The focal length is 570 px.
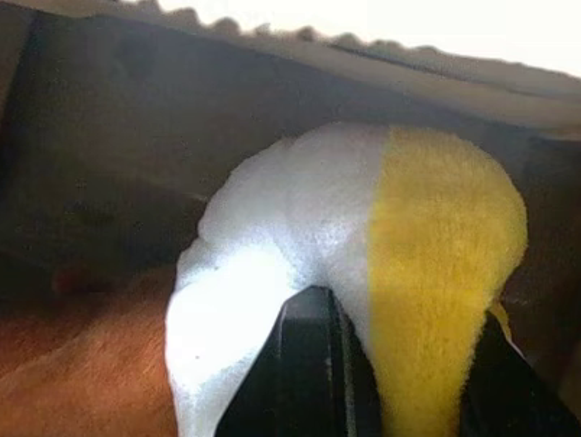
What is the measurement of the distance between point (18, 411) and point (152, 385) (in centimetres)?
3.4

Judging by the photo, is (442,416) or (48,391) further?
(48,391)

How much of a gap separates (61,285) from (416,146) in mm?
124

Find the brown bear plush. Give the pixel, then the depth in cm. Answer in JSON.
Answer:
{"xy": [46, 404], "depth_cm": 12.7}

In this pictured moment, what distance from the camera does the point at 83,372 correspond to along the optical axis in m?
0.129

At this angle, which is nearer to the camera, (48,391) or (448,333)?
(448,333)

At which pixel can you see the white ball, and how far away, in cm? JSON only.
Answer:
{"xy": [292, 243], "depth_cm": 9.2}

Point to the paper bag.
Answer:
[46,112]

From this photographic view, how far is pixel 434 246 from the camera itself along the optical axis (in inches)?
2.78

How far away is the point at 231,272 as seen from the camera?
4.28 inches

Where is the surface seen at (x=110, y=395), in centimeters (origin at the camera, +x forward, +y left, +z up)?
(12.3, 3.9, -3.9)

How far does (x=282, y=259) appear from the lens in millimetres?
97

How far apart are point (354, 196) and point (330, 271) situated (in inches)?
0.43

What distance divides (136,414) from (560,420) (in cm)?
8.7

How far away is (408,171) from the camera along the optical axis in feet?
0.256

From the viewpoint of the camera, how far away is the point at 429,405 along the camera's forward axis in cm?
6.7

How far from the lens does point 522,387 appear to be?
0.066 meters

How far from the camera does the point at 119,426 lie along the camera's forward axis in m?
0.121

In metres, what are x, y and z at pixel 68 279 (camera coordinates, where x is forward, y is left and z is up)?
(0.169, 0.065, -0.018)
